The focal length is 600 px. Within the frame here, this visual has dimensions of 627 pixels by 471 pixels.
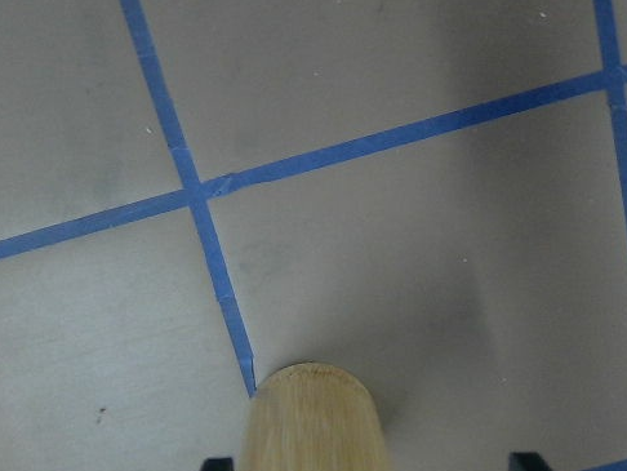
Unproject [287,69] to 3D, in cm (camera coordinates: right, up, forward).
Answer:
(-1.4, 8.9, 32.2)

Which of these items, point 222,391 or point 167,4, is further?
point 222,391

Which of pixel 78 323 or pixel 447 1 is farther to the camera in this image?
pixel 78 323

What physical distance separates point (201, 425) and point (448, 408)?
0.499 feet

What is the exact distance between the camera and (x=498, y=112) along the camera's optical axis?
0.327m

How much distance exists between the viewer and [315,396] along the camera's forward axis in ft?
1.027

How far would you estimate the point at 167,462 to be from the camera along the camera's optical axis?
1.210 ft

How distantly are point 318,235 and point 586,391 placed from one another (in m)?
0.193

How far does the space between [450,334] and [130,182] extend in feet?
0.670

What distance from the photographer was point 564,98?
326 millimetres

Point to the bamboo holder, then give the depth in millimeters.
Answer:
(316,450), 261 millimeters

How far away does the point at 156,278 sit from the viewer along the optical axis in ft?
1.132

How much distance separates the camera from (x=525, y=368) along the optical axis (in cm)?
35.7

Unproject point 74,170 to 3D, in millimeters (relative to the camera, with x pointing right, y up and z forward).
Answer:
(-131, 35, 333)

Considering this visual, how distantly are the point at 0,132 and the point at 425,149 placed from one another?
0.757ft

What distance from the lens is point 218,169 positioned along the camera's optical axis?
333 mm

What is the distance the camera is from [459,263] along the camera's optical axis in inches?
13.54

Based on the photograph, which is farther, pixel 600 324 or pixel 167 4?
pixel 600 324
